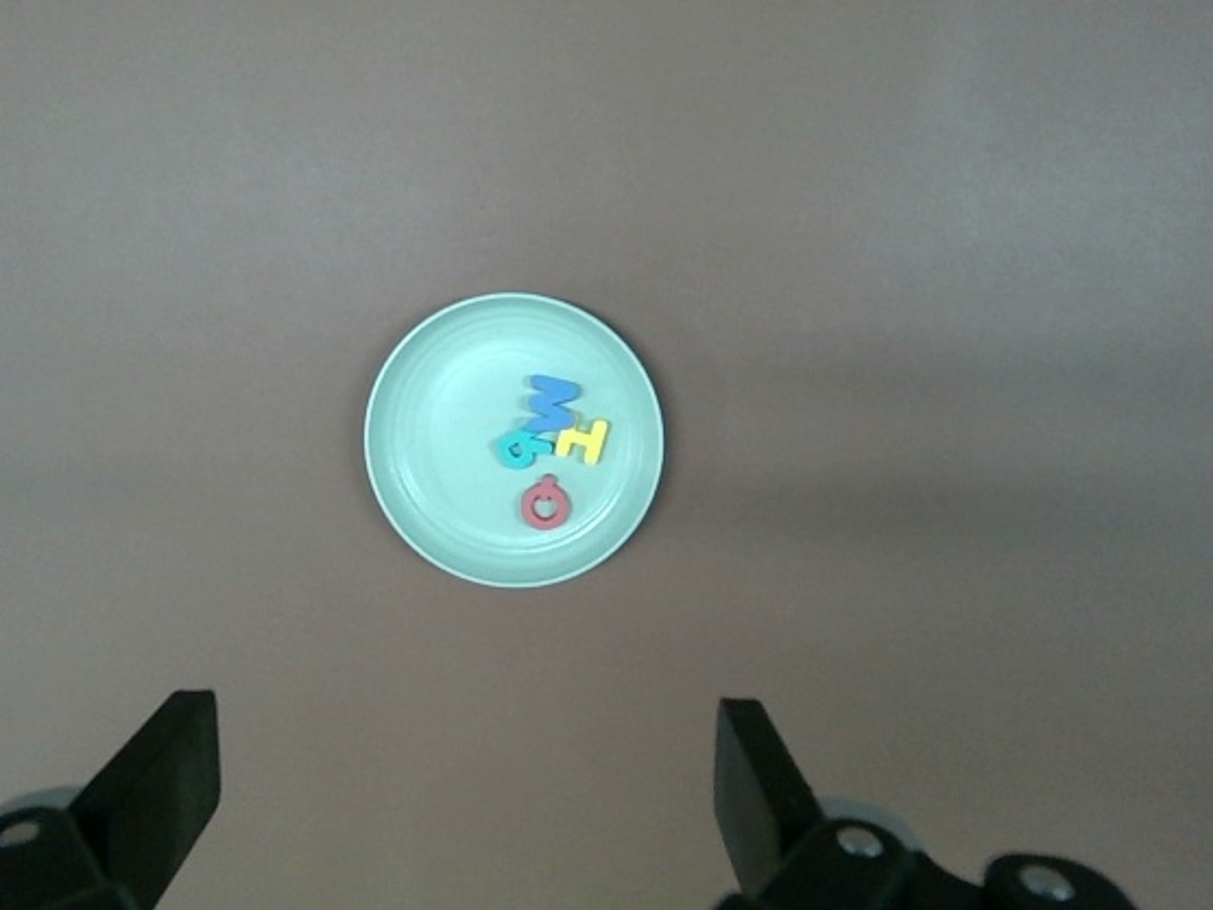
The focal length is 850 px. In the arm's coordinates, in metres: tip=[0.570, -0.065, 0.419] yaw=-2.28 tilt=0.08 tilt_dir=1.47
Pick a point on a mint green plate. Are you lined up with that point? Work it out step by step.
Mint green plate: at (454, 389)
Going straight down, the gripper lands at: (547, 431)
Error right in the image ≈ -0.063 m
Error up in the image ≈ 0.029 m
Image right, in the arm's axes = (cos(yaw), sin(yaw)) = (cos(-2.28), sin(-2.28)) = (-0.651, -0.759)
Image up, in the arm's axes = (-sin(yaw), cos(yaw)) = (0.759, -0.651)
Move = error right · image right + error up · image up = -0.063 · (-0.651, -0.759) + 0.029 · (0.759, -0.651) = (0.063, 0.029) m
Goal = tip + move = (0.570, -0.065) + (0.063, 0.029) = (0.633, -0.036) m
Distance to move = √(0.063² + 0.029²) = 0.069 m
Lined up (within 0.02 m)? 0.069 ≥ 0.02, so no
